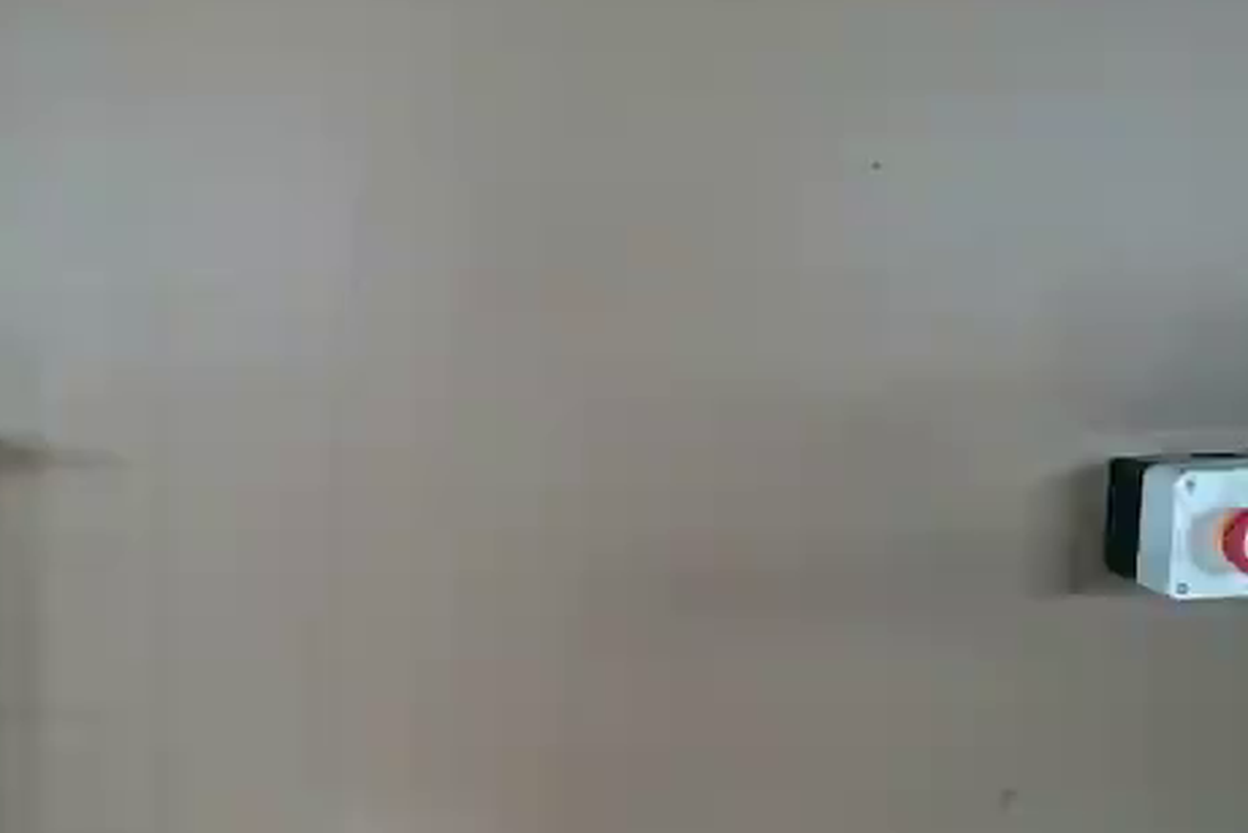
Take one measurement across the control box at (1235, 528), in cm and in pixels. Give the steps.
Actual size ≈ 7.7 cm
Edge pixels: (1231, 455), (1239, 596)
Apparent size = √((1239 − 1231)² + (596 − 455)²) = 141 px
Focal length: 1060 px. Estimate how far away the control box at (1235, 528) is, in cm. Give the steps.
Depth = focal length × actual size ÷ apparent size = 1060 × 7.7 ÷ 141 = 57.9 cm
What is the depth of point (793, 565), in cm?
63.6
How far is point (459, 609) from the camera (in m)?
0.641
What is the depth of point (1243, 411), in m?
0.617
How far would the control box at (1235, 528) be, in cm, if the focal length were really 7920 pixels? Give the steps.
Depth = focal length × actual size ÷ apparent size = 7920 × 7.7 ÷ 141 = 432.5 cm
